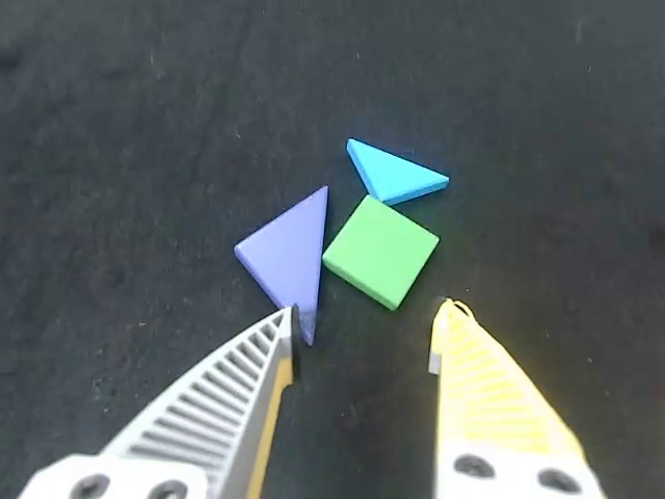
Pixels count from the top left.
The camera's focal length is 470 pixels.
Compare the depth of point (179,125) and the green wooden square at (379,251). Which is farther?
Point (179,125)
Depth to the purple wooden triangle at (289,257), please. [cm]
18.1 cm
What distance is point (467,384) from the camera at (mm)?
101 mm
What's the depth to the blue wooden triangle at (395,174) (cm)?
20.1 cm
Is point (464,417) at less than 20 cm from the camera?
Yep
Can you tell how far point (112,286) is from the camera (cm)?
18.1 cm
